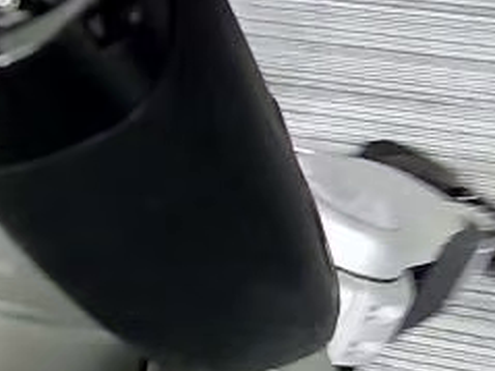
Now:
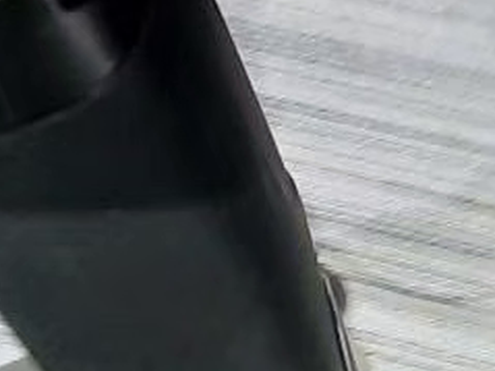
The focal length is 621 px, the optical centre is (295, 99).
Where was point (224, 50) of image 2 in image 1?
on the gripper
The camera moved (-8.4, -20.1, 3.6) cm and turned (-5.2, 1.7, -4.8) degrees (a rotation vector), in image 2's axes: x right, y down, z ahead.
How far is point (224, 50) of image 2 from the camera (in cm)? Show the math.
Same point in image 1: it moves with the camera, so can't triangulate
Depth by eye ≈ 7.3 cm
